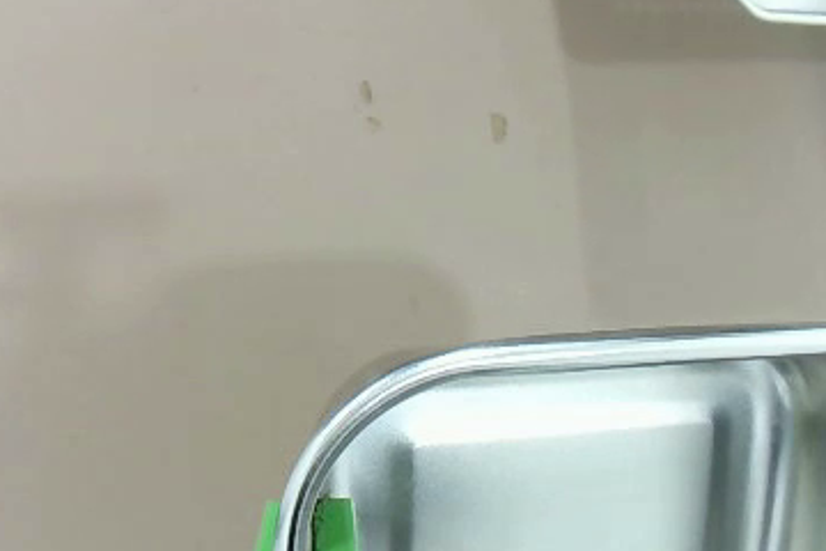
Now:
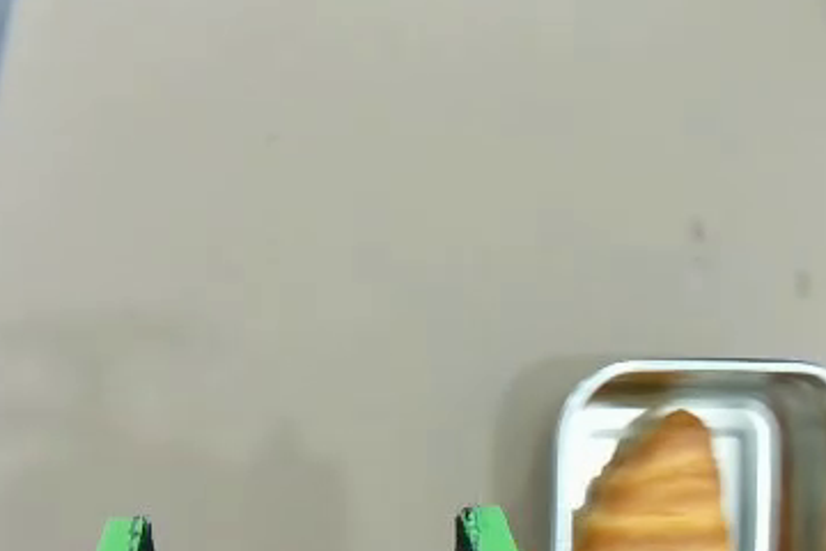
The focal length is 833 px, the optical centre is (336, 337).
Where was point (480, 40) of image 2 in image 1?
out of view
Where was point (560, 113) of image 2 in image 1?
[205, 1]
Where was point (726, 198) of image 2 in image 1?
[396, 53]
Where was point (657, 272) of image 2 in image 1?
[324, 143]
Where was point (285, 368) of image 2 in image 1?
out of view
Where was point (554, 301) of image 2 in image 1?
[217, 192]
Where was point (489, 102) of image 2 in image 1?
[132, 5]
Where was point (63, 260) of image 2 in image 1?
out of view
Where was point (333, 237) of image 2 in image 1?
[0, 172]
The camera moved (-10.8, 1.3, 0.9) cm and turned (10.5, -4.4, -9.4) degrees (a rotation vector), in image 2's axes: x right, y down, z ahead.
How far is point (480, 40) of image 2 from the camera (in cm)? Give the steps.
Same point in image 1: out of view, so can't triangulate
Depth by eye ≈ 35.0 cm
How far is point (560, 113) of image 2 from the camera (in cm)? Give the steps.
Same point in image 1: (205, 1)
Lens distortion: too large to triangulate
Depth by eye ≈ 34.7 cm
